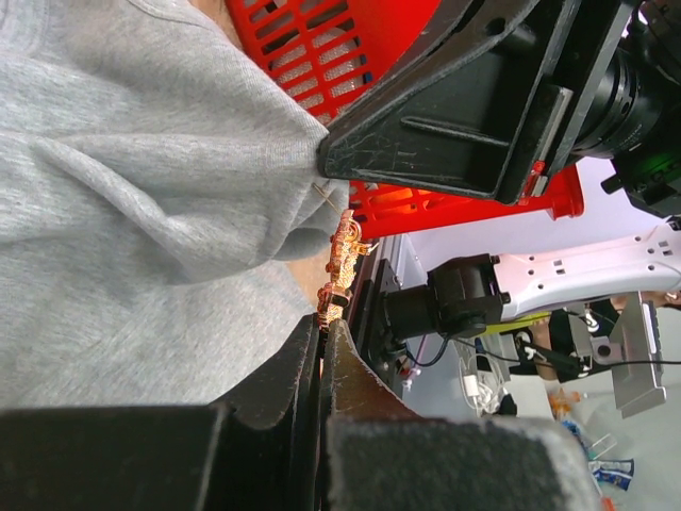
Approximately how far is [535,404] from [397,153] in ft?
9.531

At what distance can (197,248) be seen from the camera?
0.171 m

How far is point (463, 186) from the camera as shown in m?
0.178

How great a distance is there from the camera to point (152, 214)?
0.543 feet

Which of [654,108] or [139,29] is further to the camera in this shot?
[654,108]

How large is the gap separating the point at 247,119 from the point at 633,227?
721 mm

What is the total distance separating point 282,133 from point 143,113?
7.3 centimetres

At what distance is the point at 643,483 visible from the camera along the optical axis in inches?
87.54

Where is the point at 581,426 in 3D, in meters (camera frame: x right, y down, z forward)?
(1.461, 1.045, 2.561)

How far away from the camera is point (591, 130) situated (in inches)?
7.88

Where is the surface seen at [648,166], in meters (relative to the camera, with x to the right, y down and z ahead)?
(0.179, -0.055, 0.243)

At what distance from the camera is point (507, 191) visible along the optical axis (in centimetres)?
17.8

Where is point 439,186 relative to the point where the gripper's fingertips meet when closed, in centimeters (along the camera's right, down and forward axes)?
(4.6, -5.4, 2.3)

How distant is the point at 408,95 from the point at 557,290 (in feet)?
1.229

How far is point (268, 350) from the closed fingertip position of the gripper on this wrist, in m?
0.169

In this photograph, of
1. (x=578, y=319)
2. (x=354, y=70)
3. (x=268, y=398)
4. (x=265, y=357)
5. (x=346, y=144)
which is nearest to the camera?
(x=268, y=398)

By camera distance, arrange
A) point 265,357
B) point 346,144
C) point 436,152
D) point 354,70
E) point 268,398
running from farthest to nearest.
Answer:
point 354,70, point 265,357, point 436,152, point 346,144, point 268,398

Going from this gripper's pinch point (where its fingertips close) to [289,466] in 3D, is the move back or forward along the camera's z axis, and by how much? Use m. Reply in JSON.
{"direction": "back", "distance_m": 0.091}

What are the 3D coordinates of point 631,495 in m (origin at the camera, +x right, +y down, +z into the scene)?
(1.530, 1.274, 2.210)

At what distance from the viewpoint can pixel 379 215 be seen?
0.411 metres

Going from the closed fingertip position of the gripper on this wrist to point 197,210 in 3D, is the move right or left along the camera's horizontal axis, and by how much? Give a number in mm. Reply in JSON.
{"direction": "left", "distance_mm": 54}

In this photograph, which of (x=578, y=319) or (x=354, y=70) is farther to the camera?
(x=578, y=319)

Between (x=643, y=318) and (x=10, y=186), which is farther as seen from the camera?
(x=643, y=318)

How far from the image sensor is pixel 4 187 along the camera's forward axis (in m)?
0.151

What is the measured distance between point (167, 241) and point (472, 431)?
16.2 centimetres

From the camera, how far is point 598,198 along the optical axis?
26.51 inches

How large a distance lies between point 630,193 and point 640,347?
0.588 meters
